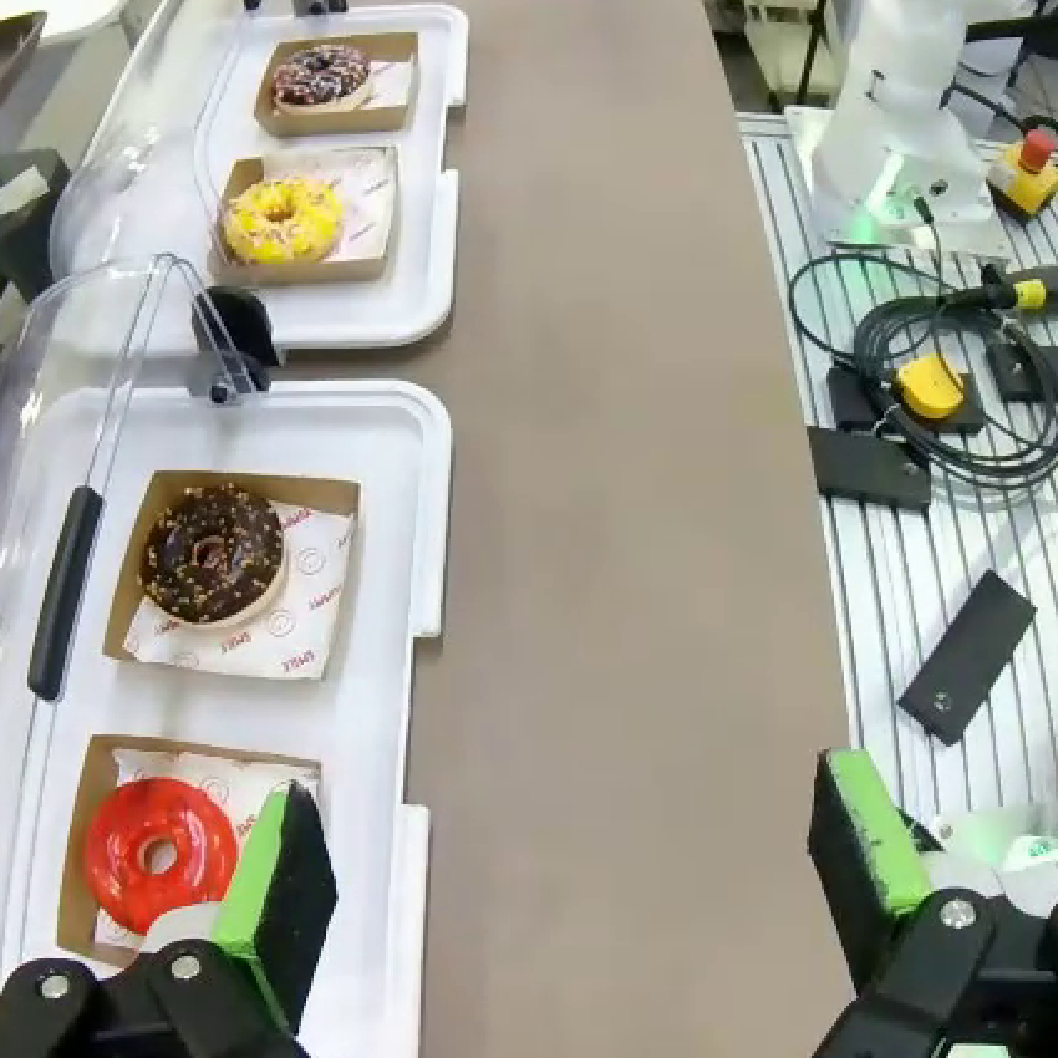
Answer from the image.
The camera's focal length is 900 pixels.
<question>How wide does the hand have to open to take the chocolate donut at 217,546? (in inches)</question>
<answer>About 3.6 inches.</answer>
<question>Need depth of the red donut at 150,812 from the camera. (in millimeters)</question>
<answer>About 458 millimeters.</answer>
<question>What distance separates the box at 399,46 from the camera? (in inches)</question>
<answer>About 30.9 inches.</answer>
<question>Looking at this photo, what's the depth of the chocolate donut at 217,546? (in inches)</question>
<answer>About 21.2 inches.</answer>
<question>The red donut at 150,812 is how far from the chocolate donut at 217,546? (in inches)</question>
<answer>About 6.6 inches.</answer>
